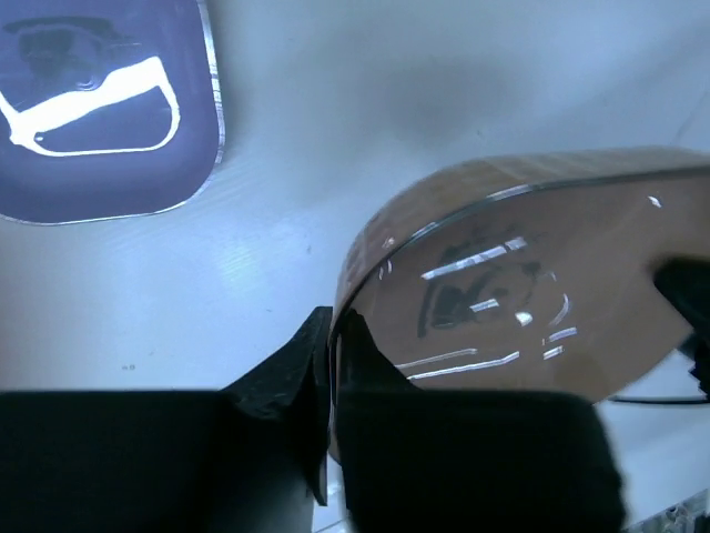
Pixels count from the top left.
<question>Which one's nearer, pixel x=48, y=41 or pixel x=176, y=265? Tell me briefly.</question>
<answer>Pixel x=48, y=41.</answer>
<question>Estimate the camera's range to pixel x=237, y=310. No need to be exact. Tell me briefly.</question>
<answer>Approximately 13 inches.</answer>
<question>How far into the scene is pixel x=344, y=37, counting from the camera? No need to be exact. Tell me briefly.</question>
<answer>That's 10 inches.</answer>
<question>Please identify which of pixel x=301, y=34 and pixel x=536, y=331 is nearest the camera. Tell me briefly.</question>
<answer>Pixel x=536, y=331 is closest.</answer>
